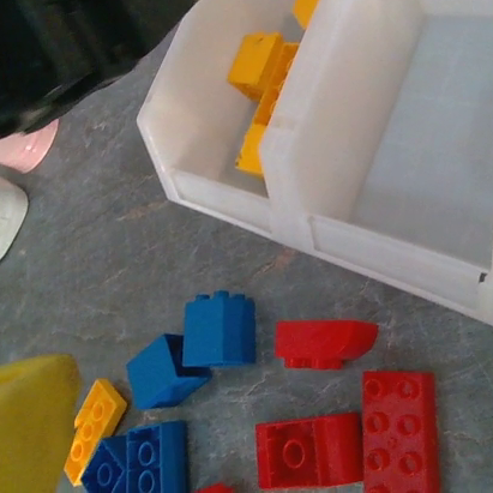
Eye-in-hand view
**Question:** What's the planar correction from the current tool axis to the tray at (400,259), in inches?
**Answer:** Right: 1.6in, then down: 1.9in

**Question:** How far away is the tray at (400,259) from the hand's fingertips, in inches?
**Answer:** About 5.2in

